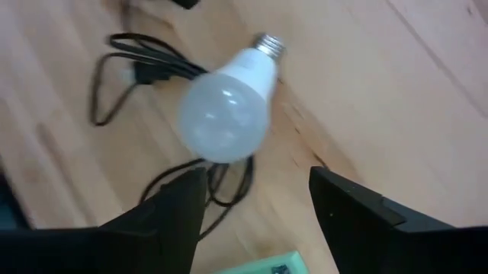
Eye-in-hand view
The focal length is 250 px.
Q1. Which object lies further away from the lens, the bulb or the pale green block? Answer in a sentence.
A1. When the bulb and the pale green block are compared by camera distance, the farther is the pale green block.

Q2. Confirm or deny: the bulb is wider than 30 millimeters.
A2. Yes.

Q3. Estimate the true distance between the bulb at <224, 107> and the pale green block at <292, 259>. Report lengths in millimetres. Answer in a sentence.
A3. Between the bulb at <224, 107> and the pale green block at <292, 259>, the distance is 126 millimeters.

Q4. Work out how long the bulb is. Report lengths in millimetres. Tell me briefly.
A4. Tip to tip, the bulb measures about 70 millimeters.

